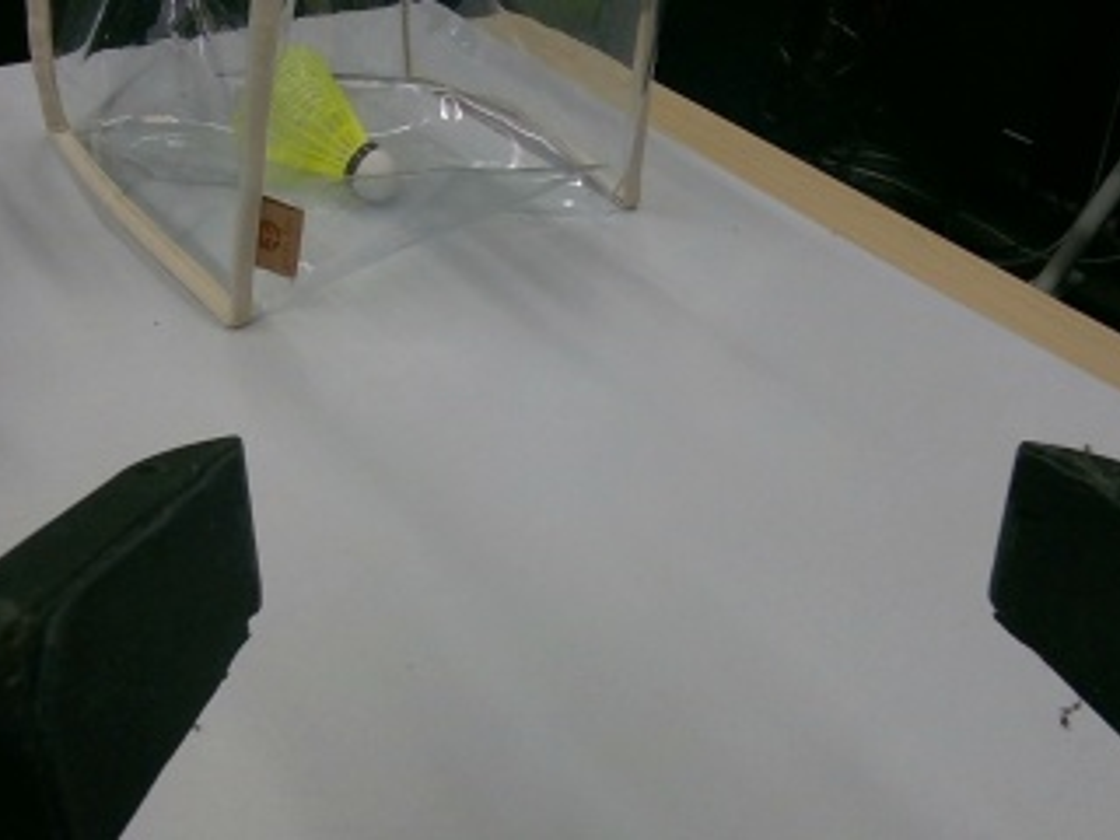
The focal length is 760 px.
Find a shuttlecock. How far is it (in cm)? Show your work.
Location: (320, 145)
Edge pixels: (278, 163), (353, 112)
Size in pixels = √((353 - 278)² + (163 - 112)²) = 91 px
True size ≈ 4.7 cm
Distance from the camera = focal length × true size / size in pixels = 760 × 4.7 / 91 = 39.3 cm
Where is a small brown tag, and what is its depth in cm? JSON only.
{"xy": [278, 236], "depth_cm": 31.0}
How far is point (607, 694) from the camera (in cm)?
23.3
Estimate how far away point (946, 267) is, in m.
0.462
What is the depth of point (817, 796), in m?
0.219
